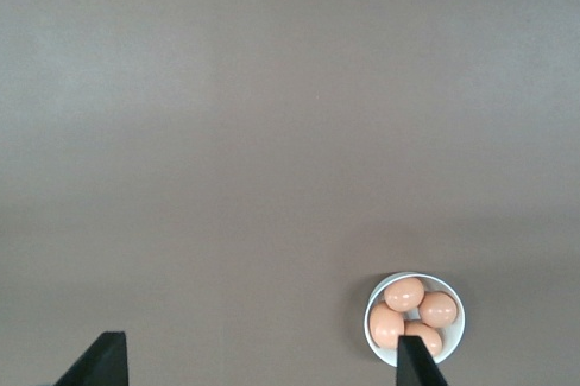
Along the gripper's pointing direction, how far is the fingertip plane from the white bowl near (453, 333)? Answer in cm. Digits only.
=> 35.8
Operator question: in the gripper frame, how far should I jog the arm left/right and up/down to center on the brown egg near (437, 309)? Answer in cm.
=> right by 17.8, down by 13.5
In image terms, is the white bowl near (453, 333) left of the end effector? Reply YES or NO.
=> NO
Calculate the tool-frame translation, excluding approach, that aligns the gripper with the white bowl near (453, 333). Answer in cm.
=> right by 20.0, down by 16.7
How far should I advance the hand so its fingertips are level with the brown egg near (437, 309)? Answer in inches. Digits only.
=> 13.9
